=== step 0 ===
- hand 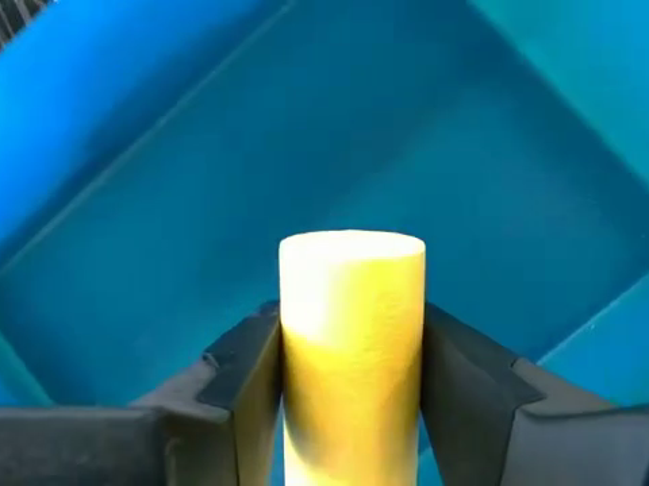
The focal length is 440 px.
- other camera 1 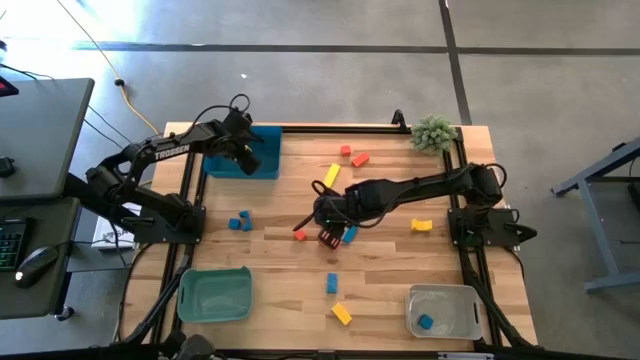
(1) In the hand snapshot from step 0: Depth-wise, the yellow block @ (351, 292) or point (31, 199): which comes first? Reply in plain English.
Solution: It's the yellow block @ (351, 292).
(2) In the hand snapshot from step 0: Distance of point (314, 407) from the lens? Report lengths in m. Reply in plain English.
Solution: 0.086 m.
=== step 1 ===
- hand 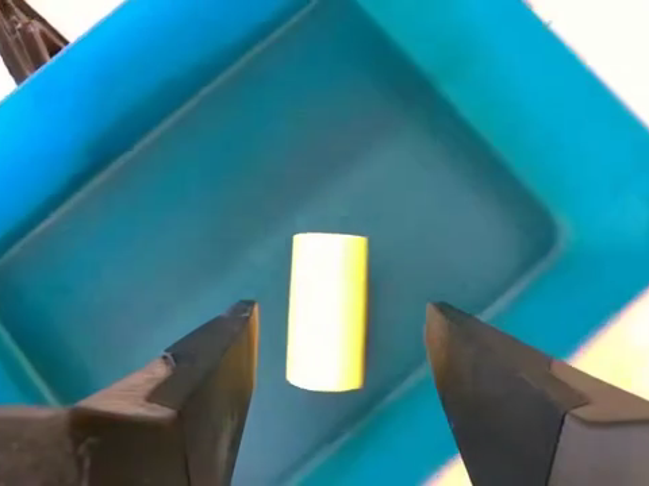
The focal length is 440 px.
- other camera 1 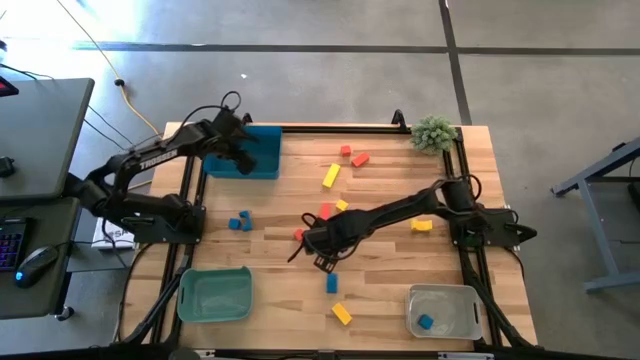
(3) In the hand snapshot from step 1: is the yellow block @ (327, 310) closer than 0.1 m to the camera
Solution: no
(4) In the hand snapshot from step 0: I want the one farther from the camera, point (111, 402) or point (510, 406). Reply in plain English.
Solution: Point (111, 402) sits farther back.
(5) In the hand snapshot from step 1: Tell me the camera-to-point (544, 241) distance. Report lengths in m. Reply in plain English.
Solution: 0.207 m or so.
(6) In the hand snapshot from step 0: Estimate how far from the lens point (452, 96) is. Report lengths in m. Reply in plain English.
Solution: Roughly 0.167 m.
